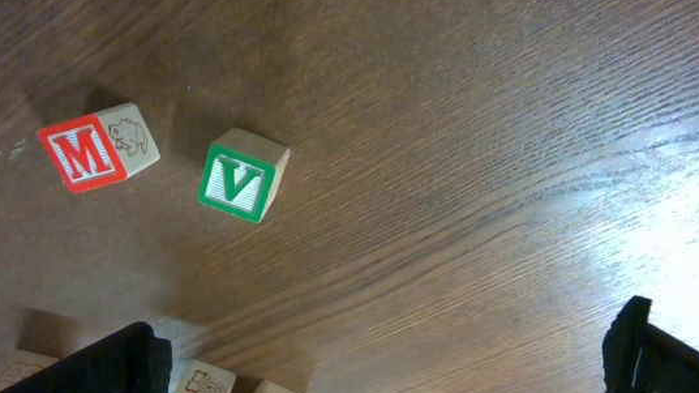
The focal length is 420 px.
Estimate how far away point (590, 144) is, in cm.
20.3
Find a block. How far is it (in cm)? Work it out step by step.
Location: (101, 148)
Edges: (90, 115), (110, 183)
Span in the image = sqrt((110 - 90)**2 + (183 - 115)**2) = 71 px
Physical span ~ 2.9 cm
Distance from the camera = focal length * physical span / span in the image = 420 * 2.9 / 71 = 17.2 cm
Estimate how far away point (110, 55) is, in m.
0.195
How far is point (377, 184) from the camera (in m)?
0.215
